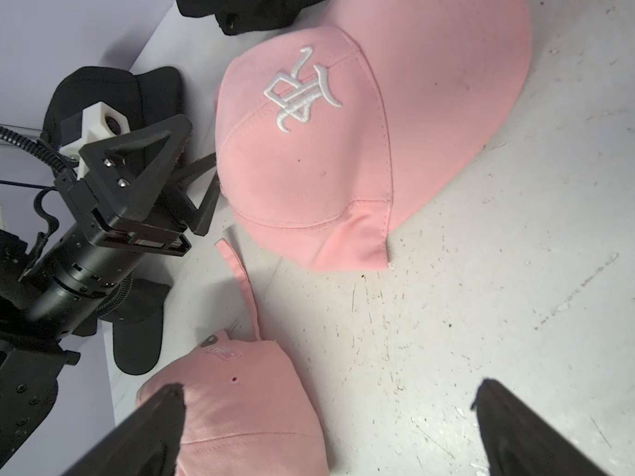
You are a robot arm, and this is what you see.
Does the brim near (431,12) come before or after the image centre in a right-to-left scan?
before
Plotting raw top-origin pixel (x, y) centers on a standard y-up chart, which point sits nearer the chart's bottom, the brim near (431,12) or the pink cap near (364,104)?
the brim
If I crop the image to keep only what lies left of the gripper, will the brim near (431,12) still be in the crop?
no
